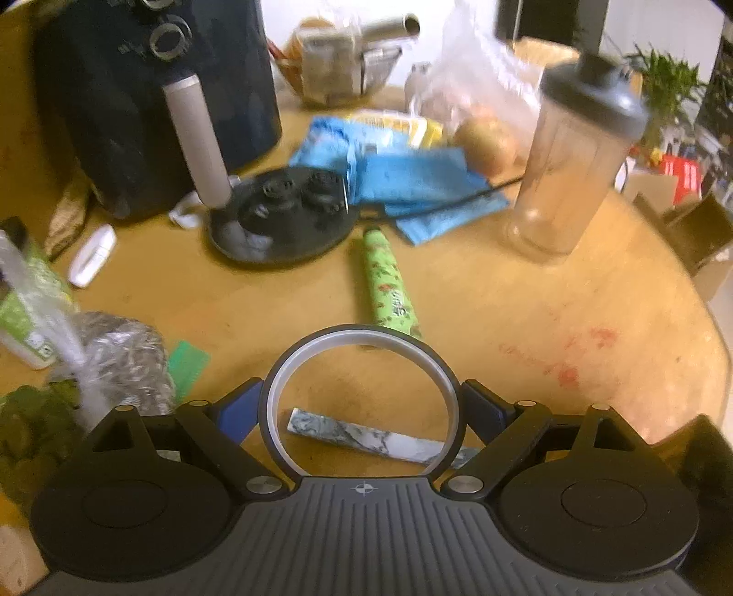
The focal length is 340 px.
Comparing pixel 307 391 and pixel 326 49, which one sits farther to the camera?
pixel 326 49

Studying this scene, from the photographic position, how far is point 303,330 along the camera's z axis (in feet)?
0.771

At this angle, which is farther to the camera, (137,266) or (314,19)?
(314,19)

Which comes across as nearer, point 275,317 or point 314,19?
point 275,317

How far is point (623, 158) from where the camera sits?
181mm

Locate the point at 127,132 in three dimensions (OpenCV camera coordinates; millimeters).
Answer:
(-217, -162, 227)

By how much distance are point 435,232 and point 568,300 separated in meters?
0.130

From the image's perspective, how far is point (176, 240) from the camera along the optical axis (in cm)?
29.2

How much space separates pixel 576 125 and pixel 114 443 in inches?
11.20

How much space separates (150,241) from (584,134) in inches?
15.20

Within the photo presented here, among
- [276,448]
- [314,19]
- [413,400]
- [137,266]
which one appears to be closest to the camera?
[276,448]

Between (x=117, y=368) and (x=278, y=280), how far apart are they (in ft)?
0.458

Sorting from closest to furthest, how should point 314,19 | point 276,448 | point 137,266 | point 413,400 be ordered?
1. point 276,448
2. point 413,400
3. point 137,266
4. point 314,19

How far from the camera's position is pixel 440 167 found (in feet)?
0.981

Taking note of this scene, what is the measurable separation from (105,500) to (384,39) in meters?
0.462

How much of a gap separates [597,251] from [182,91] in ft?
1.331

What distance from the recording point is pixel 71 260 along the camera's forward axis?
28.3cm

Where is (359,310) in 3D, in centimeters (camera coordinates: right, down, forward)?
(-0.3, 0.1, 24.4)

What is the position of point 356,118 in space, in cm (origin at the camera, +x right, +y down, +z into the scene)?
(-0.9, -21.4, 34.2)

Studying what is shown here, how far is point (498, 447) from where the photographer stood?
0.073m

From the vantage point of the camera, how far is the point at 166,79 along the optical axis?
0.210 m

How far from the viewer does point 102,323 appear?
0.677ft

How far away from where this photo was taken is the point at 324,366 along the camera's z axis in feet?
0.719
